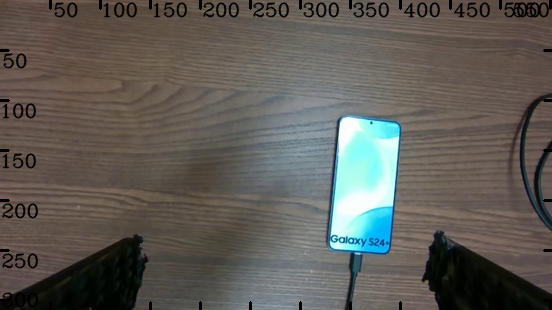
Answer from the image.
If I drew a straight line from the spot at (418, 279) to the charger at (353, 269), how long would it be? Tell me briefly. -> As the crow flies, the spot at (418, 279) to the charger at (353, 269) is 8.6 centimeters.
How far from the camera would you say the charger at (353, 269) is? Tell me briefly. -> Looking through the camera, the charger at (353, 269) is about 32.5 centimeters away.
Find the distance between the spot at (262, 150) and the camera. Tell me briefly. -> The distance from the camera to the spot at (262, 150) is 32.7 centimeters.
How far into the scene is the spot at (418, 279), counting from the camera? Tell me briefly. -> The spot at (418, 279) lies at roughly 33.8 centimeters from the camera.
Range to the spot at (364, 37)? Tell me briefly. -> The camera is separated from the spot at (364, 37) by 34.2 centimeters.
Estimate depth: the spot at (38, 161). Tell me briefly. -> The spot at (38, 161) has a depth from the camera of 30.6 centimeters.
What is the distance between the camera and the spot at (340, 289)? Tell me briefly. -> The spot at (340, 289) lies at roughly 32.9 centimeters from the camera.
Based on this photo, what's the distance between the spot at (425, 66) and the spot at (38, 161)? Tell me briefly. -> The distance of the spot at (425, 66) from the spot at (38, 161) is about 46.5 centimeters.
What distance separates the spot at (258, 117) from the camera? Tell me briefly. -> Relative to the camera, the spot at (258, 117) sits at a depth of 32.8 centimeters.
